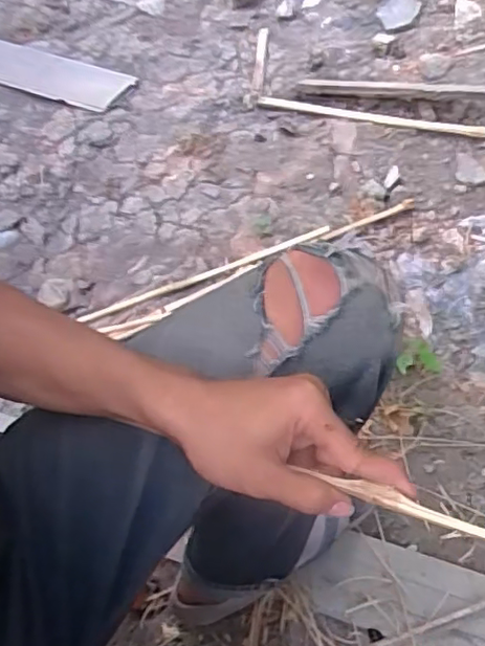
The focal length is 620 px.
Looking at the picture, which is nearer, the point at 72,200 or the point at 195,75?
the point at 72,200

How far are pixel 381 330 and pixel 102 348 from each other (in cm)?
18.6

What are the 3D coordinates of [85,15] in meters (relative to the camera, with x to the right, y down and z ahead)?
(-0.330, -0.667, 1.472)

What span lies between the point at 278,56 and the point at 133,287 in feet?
1.938

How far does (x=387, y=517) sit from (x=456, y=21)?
996 millimetres

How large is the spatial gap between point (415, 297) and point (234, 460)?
2.171 ft

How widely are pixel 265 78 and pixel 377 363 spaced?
994 mm

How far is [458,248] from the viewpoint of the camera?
994 millimetres

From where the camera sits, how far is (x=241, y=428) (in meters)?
0.362

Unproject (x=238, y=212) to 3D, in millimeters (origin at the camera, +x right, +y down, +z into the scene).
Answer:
(-1, -190, 1110)

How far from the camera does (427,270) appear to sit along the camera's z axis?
0.982 meters

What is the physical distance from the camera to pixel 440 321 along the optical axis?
0.923 m

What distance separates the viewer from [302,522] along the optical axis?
647 mm

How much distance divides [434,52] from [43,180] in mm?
778

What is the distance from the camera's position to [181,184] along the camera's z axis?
1166 mm

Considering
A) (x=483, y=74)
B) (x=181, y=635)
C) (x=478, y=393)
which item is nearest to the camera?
(x=181, y=635)

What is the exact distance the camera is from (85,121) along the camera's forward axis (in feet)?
4.158

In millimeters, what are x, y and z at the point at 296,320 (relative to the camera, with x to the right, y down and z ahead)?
(38, 0, 417)

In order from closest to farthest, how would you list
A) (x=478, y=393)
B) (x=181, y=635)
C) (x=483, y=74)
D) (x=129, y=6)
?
(x=181, y=635)
(x=478, y=393)
(x=483, y=74)
(x=129, y=6)

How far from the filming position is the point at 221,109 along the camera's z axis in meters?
1.255

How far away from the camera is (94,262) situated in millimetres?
1094

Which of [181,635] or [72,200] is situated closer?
[181,635]

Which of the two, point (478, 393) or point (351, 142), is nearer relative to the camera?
point (478, 393)
